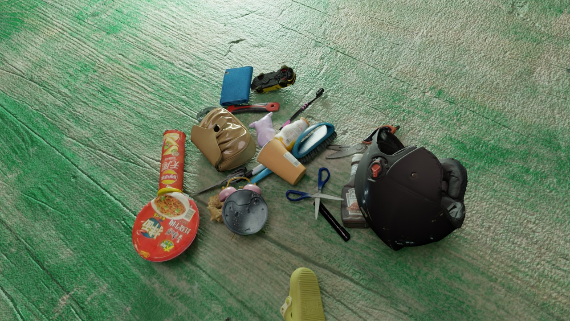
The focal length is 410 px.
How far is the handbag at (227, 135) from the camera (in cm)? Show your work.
Edges: (204, 116), (245, 162)
Physical span parallel to the image plane: about 18.1 cm
Span in the image = sqrt((245 - 204)^2 + (162 - 116)^2) = 62 px
Depth = focal length * physical span / span in the image = 410 * 18.1 / 62 = 119.7 cm
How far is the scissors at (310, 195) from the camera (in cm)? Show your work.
Edges: (288, 199), (329, 171)
Physical span parallel to the image plane: about 12.9 cm
Span in the image = sqrt((329 - 288)^2 + (199 - 171)^2) = 50 px
Depth = focal length * physical span / span in the image = 410 * 12.9 / 50 = 105.8 cm
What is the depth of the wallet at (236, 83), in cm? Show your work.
Edges: (235, 67), (235, 104)
Physical span parallel to the image plane: about 11.9 cm
Span in the image = 104 - 67 = 37 px
Depth = focal length * physical span / span in the image = 410 * 11.9 / 37 = 131.9 cm
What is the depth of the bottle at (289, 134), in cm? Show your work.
Edges: (306, 119), (282, 144)
Physical span parallel to the image plane: about 9.9 cm
Span in the image = sqrt((306 - 282)^2 + (144 - 119)^2) = 35 px
Depth = focal length * physical span / span in the image = 410 * 9.9 / 35 = 116.0 cm
